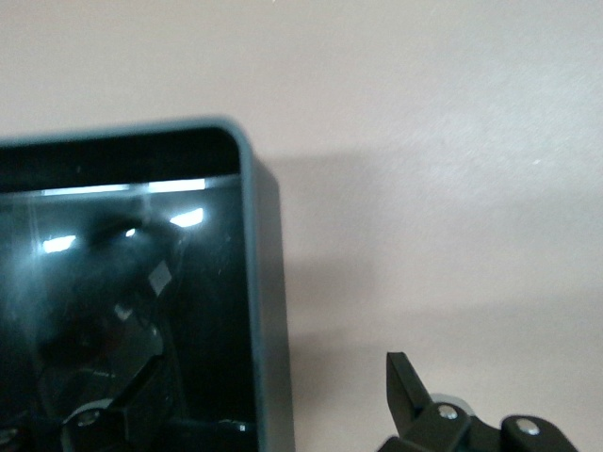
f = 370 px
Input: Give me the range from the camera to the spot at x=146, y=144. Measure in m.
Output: 0.157
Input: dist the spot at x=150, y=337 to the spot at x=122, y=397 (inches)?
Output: 5.7
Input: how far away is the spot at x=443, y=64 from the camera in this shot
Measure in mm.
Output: 223
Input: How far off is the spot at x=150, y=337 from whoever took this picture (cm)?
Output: 25.0
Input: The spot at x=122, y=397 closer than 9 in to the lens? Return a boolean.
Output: True
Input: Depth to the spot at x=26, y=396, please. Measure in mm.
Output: 262
